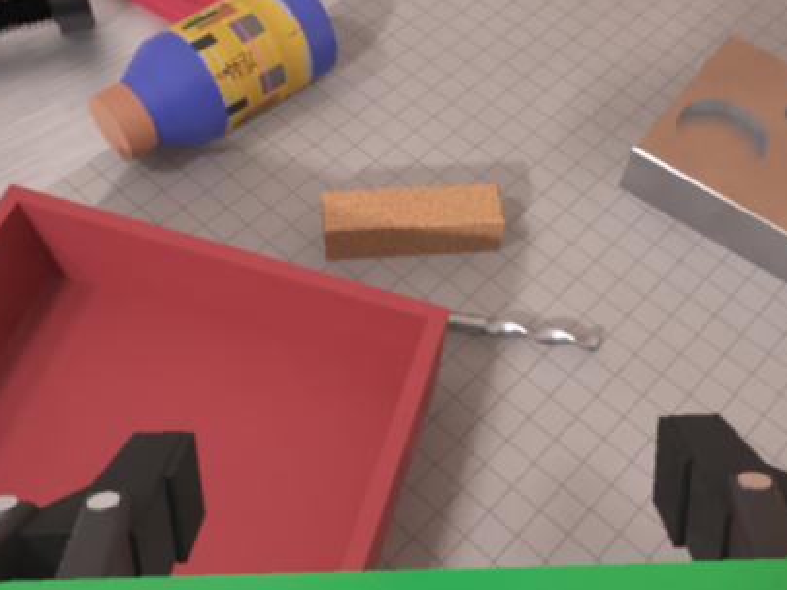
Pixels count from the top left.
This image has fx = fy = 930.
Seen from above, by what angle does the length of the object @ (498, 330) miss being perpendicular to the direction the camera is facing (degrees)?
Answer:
9
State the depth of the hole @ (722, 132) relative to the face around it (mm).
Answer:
7
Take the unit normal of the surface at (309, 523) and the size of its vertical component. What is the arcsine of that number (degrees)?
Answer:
90
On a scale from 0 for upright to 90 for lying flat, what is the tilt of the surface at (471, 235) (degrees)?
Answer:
0
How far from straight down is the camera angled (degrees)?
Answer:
34
